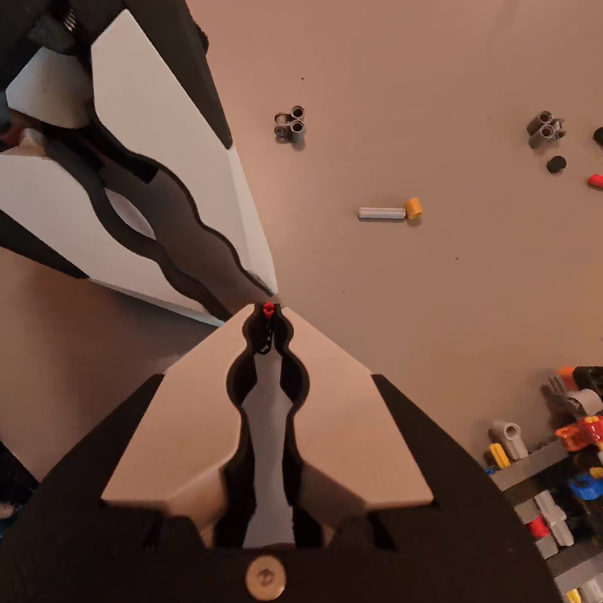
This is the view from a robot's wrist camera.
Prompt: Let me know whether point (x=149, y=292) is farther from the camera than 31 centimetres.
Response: nope

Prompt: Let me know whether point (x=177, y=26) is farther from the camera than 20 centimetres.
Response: nope

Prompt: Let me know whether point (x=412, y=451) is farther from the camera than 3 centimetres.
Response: yep

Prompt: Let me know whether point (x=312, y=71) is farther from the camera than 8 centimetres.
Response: yep

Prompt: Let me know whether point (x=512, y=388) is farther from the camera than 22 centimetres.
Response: nope

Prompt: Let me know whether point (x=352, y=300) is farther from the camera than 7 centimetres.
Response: yep

